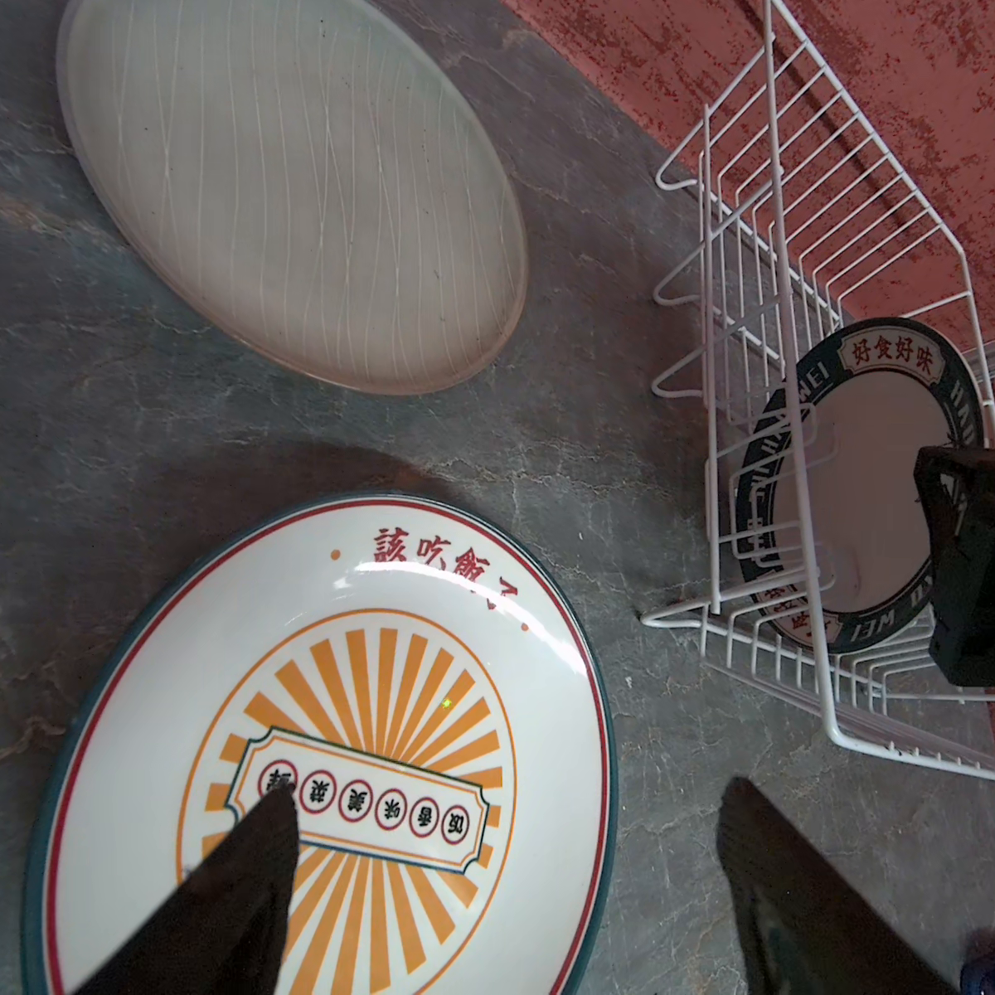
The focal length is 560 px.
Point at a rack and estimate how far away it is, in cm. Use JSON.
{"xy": [827, 240], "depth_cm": 58.6}
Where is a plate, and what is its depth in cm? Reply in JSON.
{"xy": [363, 657], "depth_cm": 21.5}
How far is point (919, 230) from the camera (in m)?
0.58
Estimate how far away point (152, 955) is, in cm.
6.2
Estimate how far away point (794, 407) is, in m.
0.26
